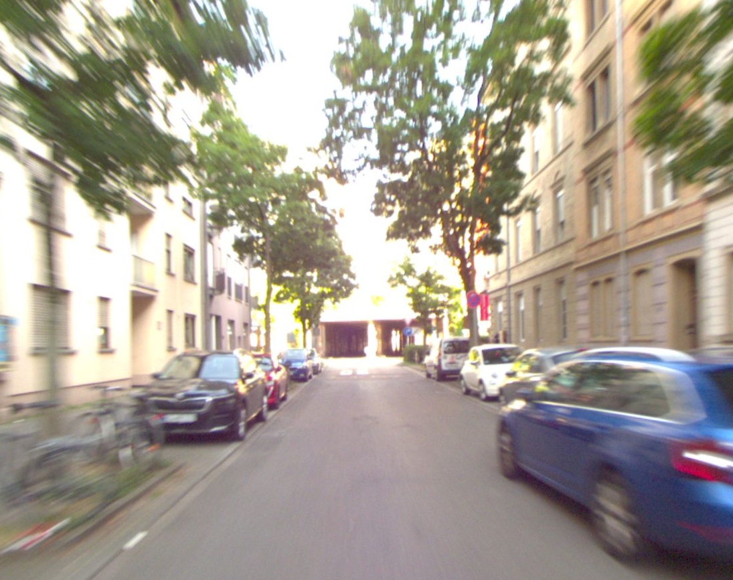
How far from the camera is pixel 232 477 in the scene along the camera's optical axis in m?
7.91

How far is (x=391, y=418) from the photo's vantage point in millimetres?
13764

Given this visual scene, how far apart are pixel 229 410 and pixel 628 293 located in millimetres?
13705

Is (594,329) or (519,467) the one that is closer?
(519,467)

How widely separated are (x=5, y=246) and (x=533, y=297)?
22192mm

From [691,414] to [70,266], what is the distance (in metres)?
14.0

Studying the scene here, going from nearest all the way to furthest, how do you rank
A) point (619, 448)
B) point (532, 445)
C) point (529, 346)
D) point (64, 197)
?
point (619, 448) < point (532, 445) < point (64, 197) < point (529, 346)

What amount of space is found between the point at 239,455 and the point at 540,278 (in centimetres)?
2040

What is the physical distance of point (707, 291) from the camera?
14.6m

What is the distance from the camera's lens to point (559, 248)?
81.1 ft

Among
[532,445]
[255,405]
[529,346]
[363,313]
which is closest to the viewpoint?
[532,445]

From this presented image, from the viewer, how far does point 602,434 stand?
4574 mm

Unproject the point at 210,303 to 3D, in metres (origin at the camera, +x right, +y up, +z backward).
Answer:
(-7.09, -0.66, -27.47)

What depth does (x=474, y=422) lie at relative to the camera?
1307 centimetres

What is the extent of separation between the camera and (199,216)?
26.9m

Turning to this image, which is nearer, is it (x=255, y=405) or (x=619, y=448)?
(x=619, y=448)

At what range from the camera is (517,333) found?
31.3 meters

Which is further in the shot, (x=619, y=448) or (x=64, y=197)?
(x=64, y=197)

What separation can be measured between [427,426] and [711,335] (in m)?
7.21

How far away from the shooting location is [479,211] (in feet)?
61.8

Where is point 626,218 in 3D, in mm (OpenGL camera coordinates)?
(7824, 2071, -18886)

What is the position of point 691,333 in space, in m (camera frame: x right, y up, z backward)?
(8.46, -1.21, -16.09)

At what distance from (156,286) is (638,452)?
61.8 ft
